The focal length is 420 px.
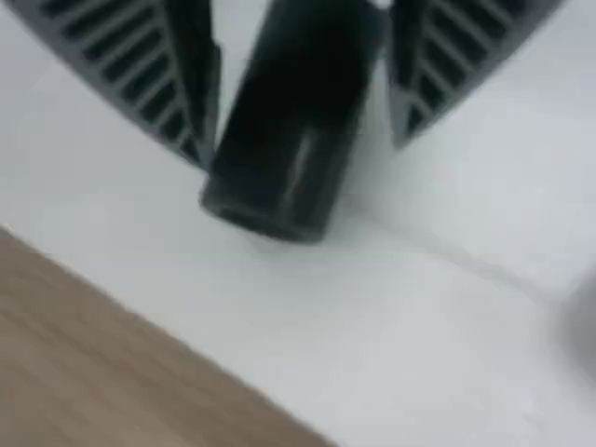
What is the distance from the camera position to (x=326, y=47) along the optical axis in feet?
0.321

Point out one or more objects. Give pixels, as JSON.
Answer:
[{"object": "sleeve", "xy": [279, 141]}]
